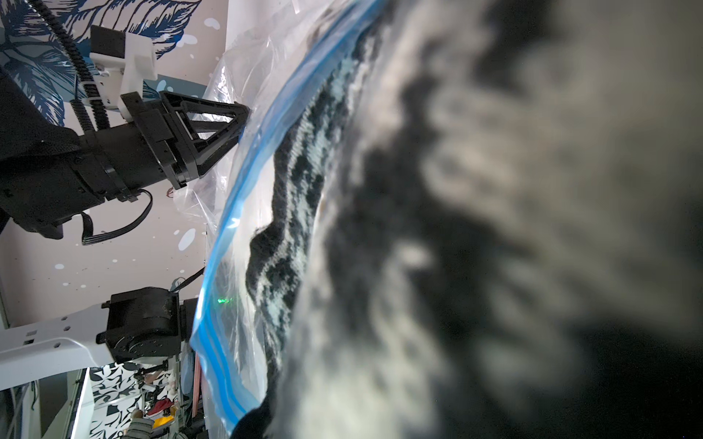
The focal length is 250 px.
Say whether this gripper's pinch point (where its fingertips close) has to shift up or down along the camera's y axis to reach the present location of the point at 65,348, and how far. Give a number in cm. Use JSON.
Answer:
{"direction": "down", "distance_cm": 8.6}

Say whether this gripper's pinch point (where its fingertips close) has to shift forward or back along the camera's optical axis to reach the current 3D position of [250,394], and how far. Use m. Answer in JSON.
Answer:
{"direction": "back", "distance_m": 0.020}

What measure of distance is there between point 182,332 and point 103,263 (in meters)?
0.387

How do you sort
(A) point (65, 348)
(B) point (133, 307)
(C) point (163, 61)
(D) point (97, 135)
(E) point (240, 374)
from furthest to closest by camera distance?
(C) point (163, 61)
(B) point (133, 307)
(A) point (65, 348)
(D) point (97, 135)
(E) point (240, 374)

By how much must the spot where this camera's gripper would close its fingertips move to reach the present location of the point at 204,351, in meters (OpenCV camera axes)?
(-0.089, 0.025, 0.054)

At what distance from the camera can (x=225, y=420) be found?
0.065 m

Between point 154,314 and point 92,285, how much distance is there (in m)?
0.402

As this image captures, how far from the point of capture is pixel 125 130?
0.644ft

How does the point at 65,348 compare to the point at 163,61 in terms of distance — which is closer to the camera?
the point at 65,348

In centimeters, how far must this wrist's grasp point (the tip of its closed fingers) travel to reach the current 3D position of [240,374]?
7.8

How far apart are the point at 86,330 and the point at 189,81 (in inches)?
17.41

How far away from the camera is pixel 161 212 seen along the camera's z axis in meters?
0.581

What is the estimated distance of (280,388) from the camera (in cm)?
8.2

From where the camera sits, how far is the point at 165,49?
0.467m

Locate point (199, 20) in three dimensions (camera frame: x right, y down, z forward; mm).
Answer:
(-295, -356, 476)

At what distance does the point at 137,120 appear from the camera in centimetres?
18.3

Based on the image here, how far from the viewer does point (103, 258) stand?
55.9 centimetres

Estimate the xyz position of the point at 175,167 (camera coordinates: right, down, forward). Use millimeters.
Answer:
(-151, -40, 212)

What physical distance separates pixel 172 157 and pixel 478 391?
233 millimetres

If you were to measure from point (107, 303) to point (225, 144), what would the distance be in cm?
27.8

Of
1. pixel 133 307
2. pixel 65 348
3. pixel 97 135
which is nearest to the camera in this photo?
pixel 97 135

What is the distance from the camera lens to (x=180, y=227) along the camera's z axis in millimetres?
618

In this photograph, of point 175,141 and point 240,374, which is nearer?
point 240,374

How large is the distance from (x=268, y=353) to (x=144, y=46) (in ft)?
0.899

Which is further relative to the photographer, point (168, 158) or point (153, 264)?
point (153, 264)

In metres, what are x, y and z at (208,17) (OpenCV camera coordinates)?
(-0.279, -0.367, 0.482)

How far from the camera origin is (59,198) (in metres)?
0.180
